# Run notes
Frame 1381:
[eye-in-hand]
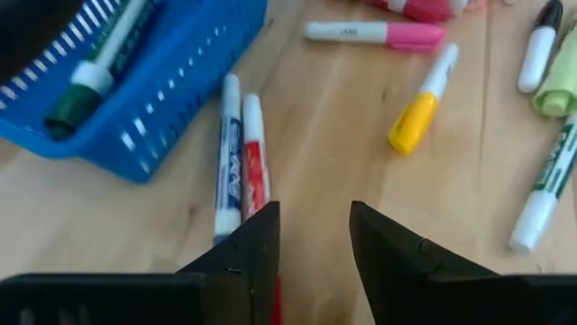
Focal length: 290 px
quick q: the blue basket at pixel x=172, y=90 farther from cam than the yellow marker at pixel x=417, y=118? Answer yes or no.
No.
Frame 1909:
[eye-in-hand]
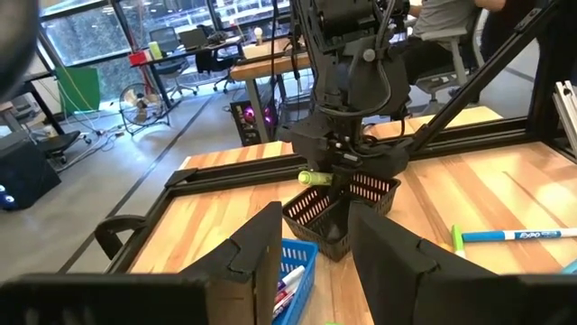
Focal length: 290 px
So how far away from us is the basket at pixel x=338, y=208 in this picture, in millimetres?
472
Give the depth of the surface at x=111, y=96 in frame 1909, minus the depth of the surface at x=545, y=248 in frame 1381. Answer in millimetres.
4417
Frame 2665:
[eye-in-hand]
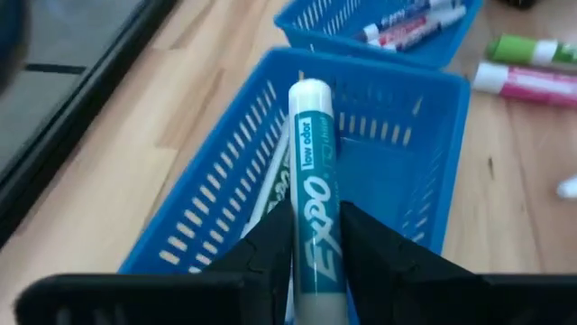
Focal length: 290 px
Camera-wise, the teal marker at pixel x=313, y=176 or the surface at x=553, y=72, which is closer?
teal marker at pixel x=313, y=176
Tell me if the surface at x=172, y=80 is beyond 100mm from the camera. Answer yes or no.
Yes.
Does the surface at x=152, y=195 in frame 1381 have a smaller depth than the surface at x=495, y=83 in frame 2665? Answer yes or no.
Yes.
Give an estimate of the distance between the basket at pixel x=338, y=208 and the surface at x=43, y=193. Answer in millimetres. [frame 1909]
3599
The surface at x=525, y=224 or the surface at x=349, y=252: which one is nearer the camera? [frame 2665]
surface at x=349, y=252
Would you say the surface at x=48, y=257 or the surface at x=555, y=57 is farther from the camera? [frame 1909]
surface at x=48, y=257
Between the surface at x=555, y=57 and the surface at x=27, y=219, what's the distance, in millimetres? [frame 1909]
3531
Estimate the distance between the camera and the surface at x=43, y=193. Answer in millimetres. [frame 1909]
2952
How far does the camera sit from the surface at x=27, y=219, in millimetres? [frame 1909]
2568
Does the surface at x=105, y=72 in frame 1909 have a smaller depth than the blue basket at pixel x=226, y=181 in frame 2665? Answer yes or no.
No.
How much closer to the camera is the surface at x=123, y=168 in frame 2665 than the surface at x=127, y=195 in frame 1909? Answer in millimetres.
2344
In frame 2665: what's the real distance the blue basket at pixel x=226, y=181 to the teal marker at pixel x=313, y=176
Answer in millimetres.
77
